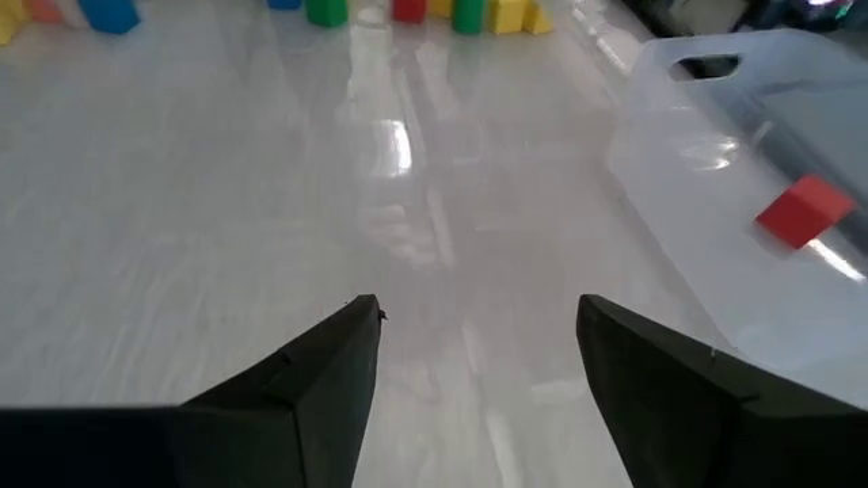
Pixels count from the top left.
> Would the hand remain short of the yellow block at pixel 537,25 following a 300 mm forward move along its axis? Write 1 for yes and 0 for no.
1
> Robot, how far are your fingertips from the red block at pixel 811,205? Answer in a sentence.
The gap between the jaw tips and the red block at pixel 811,205 is about 269 mm.
> Say whether the arm needs to shift left or right to align with the yellow block at pixel 537,25. Answer in a sentence.
The yellow block at pixel 537,25 lies to the gripper's right.
